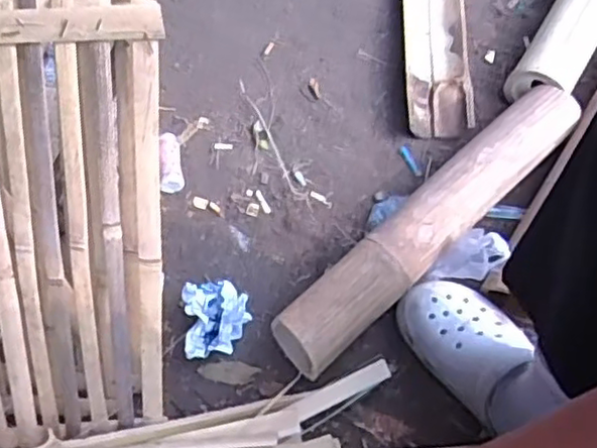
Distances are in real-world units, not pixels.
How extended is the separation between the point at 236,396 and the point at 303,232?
0.237 meters

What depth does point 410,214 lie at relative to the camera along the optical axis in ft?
2.809

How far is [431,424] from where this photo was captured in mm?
817

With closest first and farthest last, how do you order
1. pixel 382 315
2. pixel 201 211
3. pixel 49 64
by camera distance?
1. pixel 49 64
2. pixel 382 315
3. pixel 201 211

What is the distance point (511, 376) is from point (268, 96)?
0.530 meters

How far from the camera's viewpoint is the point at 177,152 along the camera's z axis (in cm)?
96.8

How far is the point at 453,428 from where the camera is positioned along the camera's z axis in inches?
32.03

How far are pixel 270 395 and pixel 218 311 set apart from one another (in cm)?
12.1

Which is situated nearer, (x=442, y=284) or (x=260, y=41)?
(x=442, y=284)

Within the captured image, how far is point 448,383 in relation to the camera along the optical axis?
82.5 cm

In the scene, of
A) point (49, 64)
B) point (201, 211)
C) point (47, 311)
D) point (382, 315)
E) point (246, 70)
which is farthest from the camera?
point (246, 70)

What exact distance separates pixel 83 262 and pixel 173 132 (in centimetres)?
37.7

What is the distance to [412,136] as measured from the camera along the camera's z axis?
99.8cm

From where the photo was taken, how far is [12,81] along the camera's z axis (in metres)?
0.590

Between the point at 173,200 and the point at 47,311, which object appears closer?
the point at 47,311

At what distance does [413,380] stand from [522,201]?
0.293 meters

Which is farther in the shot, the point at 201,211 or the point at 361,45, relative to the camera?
the point at 361,45

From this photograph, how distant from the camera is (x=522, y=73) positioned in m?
0.987

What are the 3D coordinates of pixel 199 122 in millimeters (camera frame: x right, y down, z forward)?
(-154, -157, 1015)

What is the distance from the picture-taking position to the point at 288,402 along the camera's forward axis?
0.801 meters

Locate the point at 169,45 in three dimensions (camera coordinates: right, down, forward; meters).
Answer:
(-0.217, -0.301, 1.090)

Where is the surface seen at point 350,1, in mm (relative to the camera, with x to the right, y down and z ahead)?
(88, -382, 1135)

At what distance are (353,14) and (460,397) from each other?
639mm
